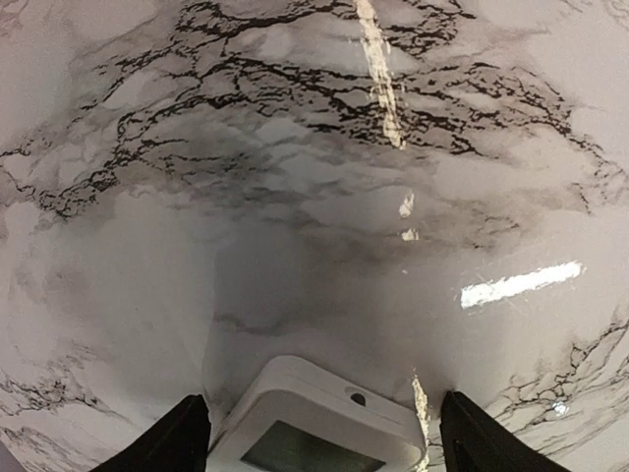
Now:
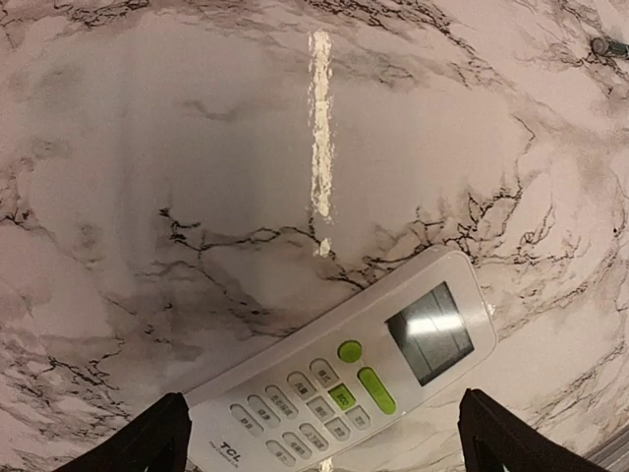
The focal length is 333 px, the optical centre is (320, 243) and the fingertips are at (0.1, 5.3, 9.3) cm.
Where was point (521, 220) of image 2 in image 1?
[625, 346]
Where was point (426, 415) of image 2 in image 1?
out of view
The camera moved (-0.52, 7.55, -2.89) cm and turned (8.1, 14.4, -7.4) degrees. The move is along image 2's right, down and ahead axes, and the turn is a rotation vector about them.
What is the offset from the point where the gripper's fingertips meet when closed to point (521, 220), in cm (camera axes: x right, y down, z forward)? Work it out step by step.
In image 1: (625, 346)
Lens distortion: too large to triangulate
Depth by eye ≈ 13.2 cm
Right of the camera ≈ 9.1 cm
Down from the camera ≈ -1.0 cm
Offset = (right, down, depth) - fingertips = (9.1, -1.0, 13.2) - (0.1, 5.3, 9.3) = (9.0, -6.3, 3.9) cm
Between the fingers? no
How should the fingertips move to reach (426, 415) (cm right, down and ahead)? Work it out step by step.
In image 1: out of view, so can't triangulate
Depth by eye ≈ 14.4 cm
Right of the camera ≈ 5.2 cm
Down from the camera ≈ 8.5 cm
Offset = (right, down, depth) - fingertips = (5.2, 8.5, 14.4) - (0.1, 5.3, 9.3) = (5.1, 3.2, 5.1) cm
Between the fingers? no
